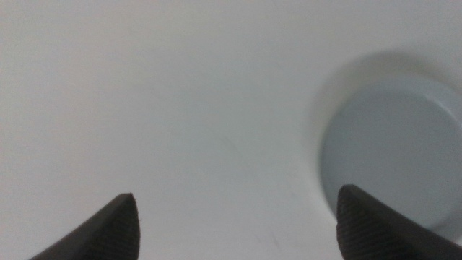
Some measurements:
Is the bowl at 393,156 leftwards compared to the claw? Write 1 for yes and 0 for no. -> 0
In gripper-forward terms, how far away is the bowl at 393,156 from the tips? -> 21.5 cm
